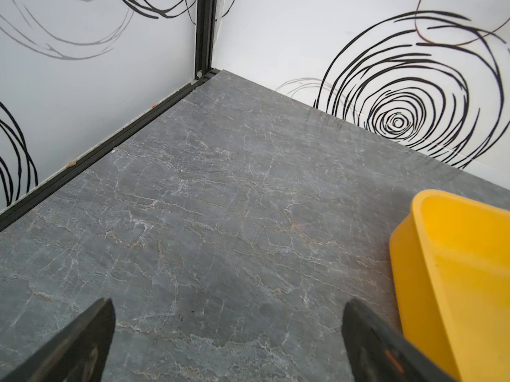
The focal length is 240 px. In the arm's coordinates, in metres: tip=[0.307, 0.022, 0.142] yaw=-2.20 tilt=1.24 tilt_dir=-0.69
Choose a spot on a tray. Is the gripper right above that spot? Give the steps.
Tray: pixel (480, 288)
Going straight down, the gripper lands at: (198, 362)
Gap right in the picture ≈ 0.315 m
Gap up in the picture ≈ 0.069 m
Picture right, in the arm's axes = (cos(yaw), sin(yaw)) = (cos(-2.20), sin(-2.20)) = (-0.589, -0.808)
Picture up, in the arm's axes = (-sin(yaw), cos(yaw)) = (0.808, -0.589)
Move = gap right · picture right + gap up · picture up = 0.315 · (-0.589, -0.808) + 0.069 · (0.808, -0.589) = (-0.130, -0.295) m
Goal = tip + move = (0.307, 0.022) + (-0.130, -0.295) = (0.177, -0.273) m
Distance to move = √((-0.130)² + (-0.295)²) = 0.322 m
Lined up (within 0.02 m)? 0.322 ≥ 0.02, so no
